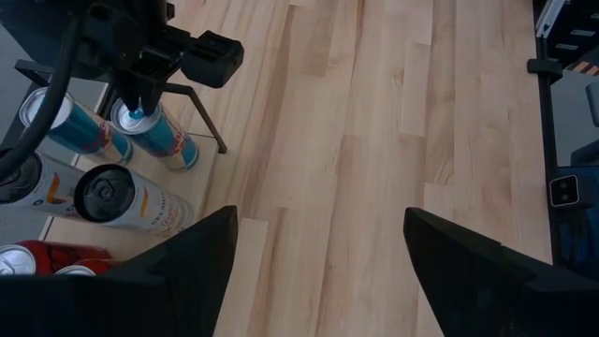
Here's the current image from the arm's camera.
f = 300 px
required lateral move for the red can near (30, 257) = left
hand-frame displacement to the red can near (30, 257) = 26.4 cm to the left, 11.6 cm down, 13.8 cm forward
